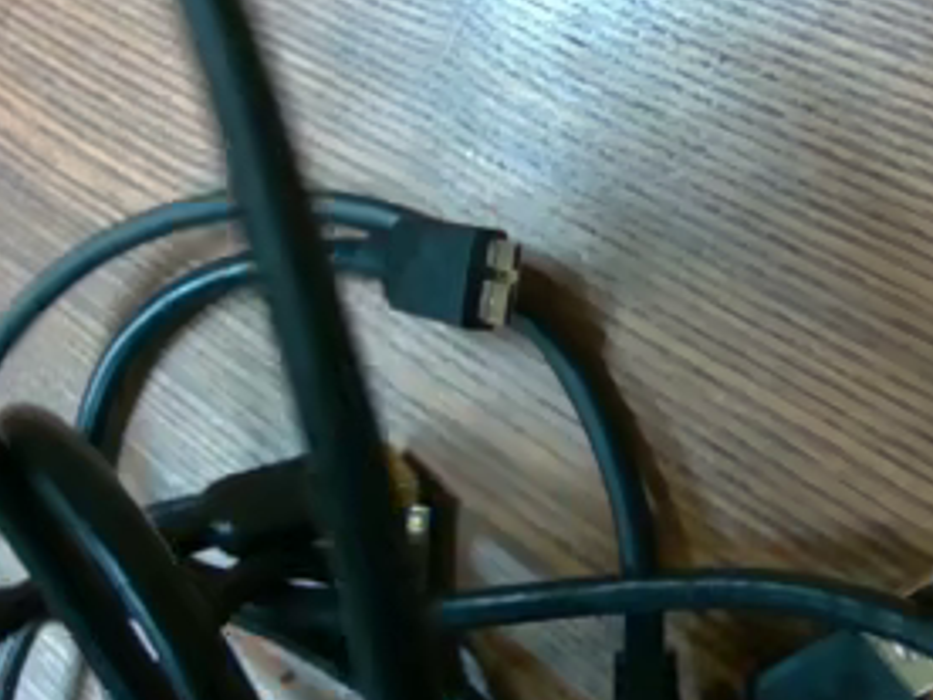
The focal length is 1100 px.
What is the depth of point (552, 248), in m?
0.170
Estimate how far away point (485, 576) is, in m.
0.177
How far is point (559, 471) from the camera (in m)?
0.170
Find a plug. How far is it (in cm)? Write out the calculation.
Position in the image: (451, 262)
Opposite edges: (440, 320), (456, 223)
Size in the image = √((456 − 440)² + (320 − 223)²) = 98 px
Actual size ≈ 1.4 cm
Distance = focal length × actual size / size in the image = 1100 × 1.4 / 98 = 15.7 cm
